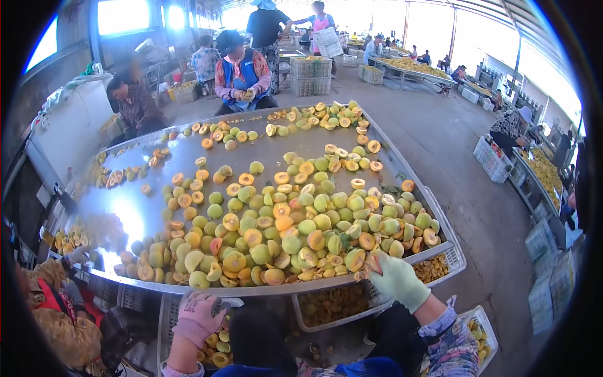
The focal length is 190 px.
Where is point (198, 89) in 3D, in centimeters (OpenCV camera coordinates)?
(-169.4, -168.6, 270.2)

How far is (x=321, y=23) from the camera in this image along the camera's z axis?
253.3 cm

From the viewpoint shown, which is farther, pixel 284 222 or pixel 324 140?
pixel 324 140

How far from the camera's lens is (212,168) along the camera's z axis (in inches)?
33.00

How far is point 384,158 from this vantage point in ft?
2.904

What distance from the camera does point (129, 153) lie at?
1043 millimetres

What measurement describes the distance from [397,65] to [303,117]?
359.3 centimetres

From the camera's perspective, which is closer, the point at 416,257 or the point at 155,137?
the point at 416,257

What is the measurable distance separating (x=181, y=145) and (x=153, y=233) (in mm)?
635

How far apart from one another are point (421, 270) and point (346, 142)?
755 millimetres

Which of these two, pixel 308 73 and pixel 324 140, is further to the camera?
pixel 308 73

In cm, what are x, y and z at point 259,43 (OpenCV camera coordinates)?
(-50.6, -192.7, 202.1)

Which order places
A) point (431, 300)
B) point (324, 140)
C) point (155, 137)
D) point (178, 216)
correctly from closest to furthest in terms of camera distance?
1. point (431, 300)
2. point (178, 216)
3. point (324, 140)
4. point (155, 137)

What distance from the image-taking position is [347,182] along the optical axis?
2.493 feet

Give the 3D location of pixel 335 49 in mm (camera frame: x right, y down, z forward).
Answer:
(643, -2330, 2598)

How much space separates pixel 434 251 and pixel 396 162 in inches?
18.72

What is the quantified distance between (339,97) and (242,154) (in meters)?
2.133

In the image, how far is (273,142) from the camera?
98.9cm

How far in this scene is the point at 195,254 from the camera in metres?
0.464

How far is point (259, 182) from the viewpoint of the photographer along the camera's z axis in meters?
0.774

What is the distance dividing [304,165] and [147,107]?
1482 mm

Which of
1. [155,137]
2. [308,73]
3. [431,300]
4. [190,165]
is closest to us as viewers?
[431,300]

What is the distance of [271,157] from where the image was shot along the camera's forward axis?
89.3cm
